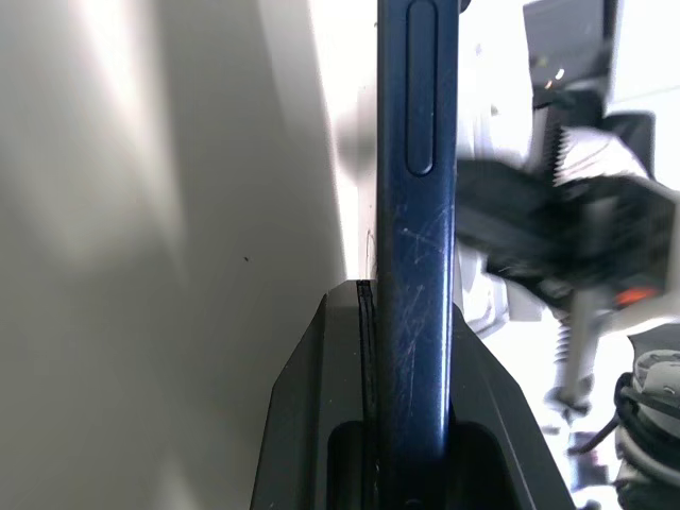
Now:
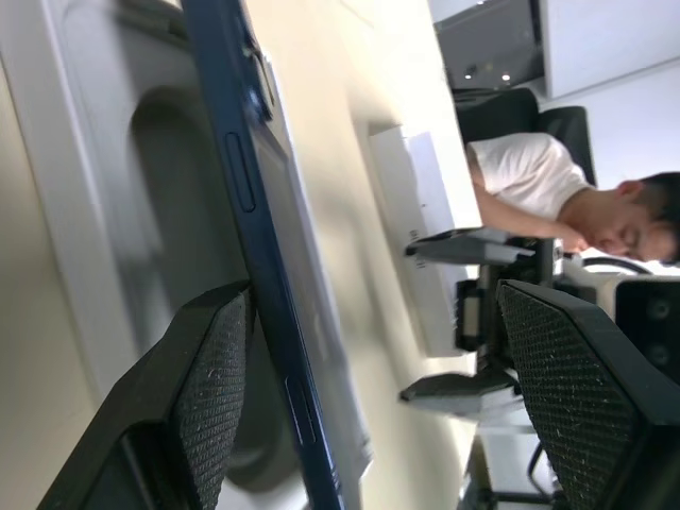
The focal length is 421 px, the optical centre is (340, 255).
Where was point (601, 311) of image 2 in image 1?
on the gripper
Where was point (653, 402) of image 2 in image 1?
on the gripper
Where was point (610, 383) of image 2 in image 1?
on the gripper
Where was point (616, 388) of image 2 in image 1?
on the gripper
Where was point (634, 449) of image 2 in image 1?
on the gripper
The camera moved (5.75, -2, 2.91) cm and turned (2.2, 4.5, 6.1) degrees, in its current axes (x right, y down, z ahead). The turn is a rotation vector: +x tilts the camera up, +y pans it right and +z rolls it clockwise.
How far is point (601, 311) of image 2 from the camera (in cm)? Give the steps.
Same point in image 1: it moves with the camera, so can't triangulate
Depth by eye ≈ 7.5 cm
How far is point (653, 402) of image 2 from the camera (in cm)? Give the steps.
Same point in image 1: it moves with the camera, so can't triangulate
Depth by eye ≈ 5.7 cm
